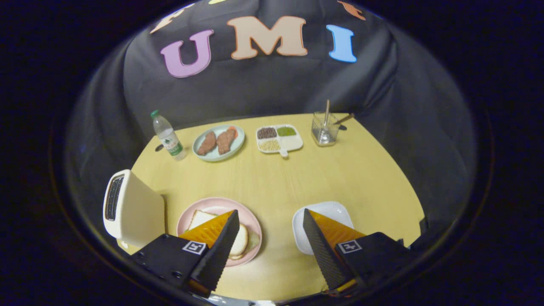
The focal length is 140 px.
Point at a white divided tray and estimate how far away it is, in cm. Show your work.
Location: (290, 143)
Endpoints: (257, 143), (301, 139)
Size in pixels = sqrt((301 - 257)^2 + (143 - 139)^2) = 44 px
Actual size: about 16.9 cm
Depth = focal length * actual size / size in pixels = 140 * 16.9 / 44 = 53.8 cm
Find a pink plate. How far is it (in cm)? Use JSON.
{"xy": [214, 205], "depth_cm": 30.6}
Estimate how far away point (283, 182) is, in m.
0.385
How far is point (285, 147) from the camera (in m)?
0.482
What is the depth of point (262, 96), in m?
0.674
